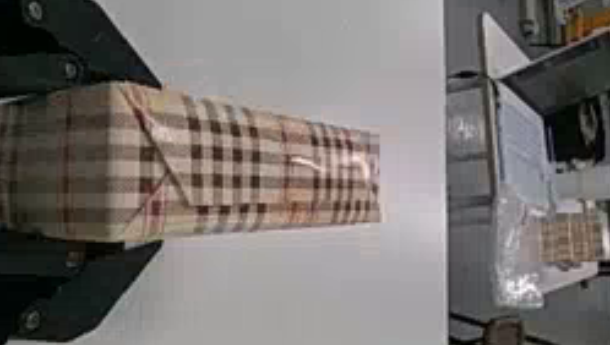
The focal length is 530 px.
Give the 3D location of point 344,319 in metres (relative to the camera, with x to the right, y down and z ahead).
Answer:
(0.027, 0.098, 0.355)

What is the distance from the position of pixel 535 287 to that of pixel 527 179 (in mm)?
242

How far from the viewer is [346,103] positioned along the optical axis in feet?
1.271

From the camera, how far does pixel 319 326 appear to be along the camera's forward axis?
13.11 inches

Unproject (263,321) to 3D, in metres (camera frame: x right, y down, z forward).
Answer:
(-0.021, 0.081, 0.295)

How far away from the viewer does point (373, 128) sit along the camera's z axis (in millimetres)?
413

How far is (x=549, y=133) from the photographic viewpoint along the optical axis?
142.6 cm

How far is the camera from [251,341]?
0.286 metres

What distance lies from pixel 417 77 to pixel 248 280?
28.2 cm

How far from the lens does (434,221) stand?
486 mm

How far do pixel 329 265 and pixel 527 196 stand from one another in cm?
91.8

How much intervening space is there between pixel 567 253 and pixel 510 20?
328.9 centimetres

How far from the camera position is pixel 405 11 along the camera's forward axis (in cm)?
48.4

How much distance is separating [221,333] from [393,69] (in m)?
0.273

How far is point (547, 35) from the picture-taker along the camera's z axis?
473.3 cm

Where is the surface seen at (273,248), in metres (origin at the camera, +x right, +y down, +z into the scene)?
(-0.017, 0.043, 0.307)

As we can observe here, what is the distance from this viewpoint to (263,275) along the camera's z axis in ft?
0.980
